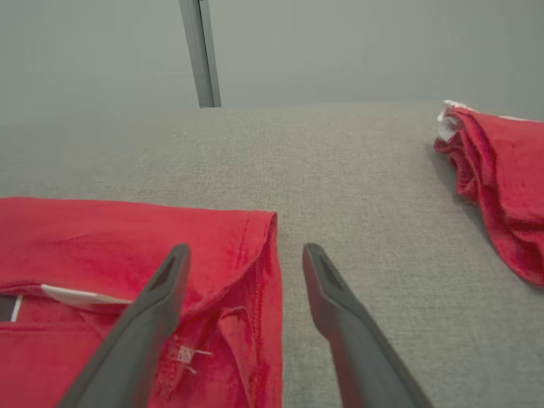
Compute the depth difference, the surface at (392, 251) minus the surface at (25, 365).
6.7 cm

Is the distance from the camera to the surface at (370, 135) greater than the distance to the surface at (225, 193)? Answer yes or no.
yes

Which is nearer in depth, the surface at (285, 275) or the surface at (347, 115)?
the surface at (285, 275)

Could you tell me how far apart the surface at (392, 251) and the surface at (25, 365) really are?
21.7 cm

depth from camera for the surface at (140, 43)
63.8 cm

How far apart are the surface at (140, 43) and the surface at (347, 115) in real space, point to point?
55.2 cm

